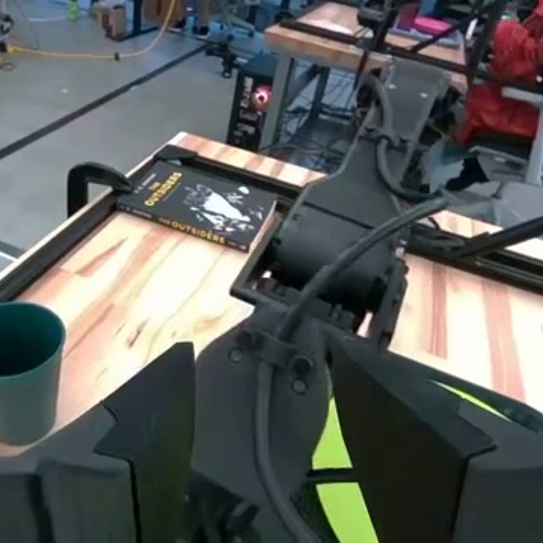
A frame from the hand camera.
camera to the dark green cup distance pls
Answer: Estimated at 41.4 cm.
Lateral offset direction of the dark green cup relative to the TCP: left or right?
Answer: That's left.
